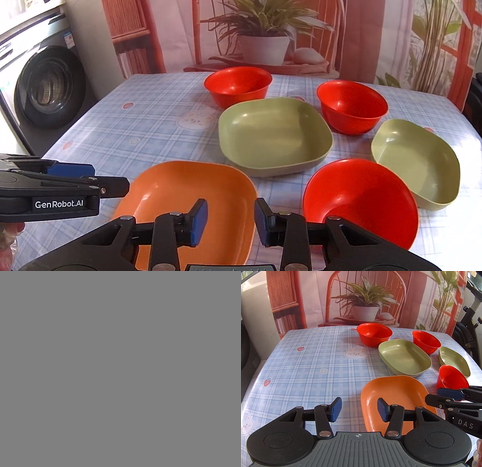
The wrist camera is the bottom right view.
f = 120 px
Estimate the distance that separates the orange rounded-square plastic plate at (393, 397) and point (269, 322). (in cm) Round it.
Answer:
about 121 centimeters
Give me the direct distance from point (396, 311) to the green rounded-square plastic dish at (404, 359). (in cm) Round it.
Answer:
about 39 centimeters
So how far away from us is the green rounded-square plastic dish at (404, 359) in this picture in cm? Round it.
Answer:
about 34 centimeters
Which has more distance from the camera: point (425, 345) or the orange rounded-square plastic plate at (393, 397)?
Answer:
point (425, 345)
